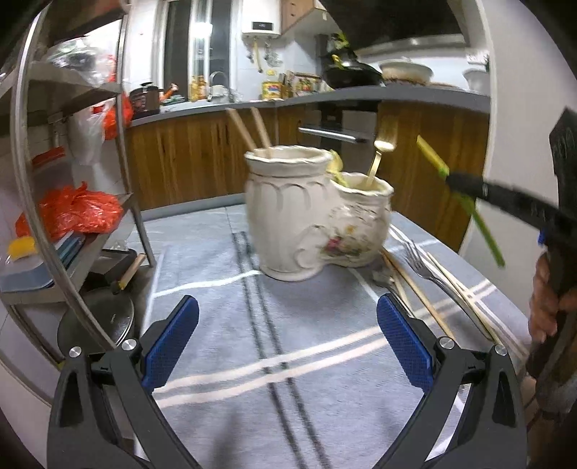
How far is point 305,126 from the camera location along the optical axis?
3.555ft

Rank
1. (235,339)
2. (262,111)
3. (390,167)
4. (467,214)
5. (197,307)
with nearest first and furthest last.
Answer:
(197,307) → (235,339) → (467,214) → (390,167) → (262,111)

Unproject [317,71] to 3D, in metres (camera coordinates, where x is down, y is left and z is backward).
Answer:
(-1.501, -0.290, -1.590)

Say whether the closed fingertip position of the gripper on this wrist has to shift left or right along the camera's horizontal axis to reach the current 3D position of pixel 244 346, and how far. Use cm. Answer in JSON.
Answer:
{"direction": "left", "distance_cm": 3.5}

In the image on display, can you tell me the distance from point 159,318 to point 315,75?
1.44 m

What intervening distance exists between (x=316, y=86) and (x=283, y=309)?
6.352 feet

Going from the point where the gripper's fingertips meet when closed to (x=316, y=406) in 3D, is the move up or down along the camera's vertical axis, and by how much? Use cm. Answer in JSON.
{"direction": "down", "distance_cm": 8.6}

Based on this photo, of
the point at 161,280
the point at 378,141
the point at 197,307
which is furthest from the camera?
the point at 378,141

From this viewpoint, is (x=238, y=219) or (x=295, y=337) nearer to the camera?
(x=295, y=337)

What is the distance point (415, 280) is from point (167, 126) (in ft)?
5.23

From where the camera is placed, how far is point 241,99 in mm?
1703

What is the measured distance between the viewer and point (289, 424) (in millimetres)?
111

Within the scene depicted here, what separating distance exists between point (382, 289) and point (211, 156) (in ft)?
4.95

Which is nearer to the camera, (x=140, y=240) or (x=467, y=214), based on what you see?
(x=467, y=214)

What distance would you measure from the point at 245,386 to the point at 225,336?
5.3 cm

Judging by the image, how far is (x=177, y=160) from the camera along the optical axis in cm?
136.2

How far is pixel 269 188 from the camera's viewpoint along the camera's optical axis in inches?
7.51

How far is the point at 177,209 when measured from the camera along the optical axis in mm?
1546

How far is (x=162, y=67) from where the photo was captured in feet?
4.62

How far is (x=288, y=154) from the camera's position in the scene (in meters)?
0.24

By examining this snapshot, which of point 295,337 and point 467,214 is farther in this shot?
point 467,214

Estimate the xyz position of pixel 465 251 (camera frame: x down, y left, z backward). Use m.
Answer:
(0.027, -0.334, -0.314)

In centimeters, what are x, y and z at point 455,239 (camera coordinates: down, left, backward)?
(0.7, -41.2, -42.4)

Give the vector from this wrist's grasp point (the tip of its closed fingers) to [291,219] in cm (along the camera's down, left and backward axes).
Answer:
(-5.0, -0.5, -6.5)

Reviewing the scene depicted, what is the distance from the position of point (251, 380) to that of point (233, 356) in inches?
1.04

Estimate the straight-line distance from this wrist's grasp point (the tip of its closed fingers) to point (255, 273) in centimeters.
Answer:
12.8

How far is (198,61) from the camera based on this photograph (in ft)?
4.97
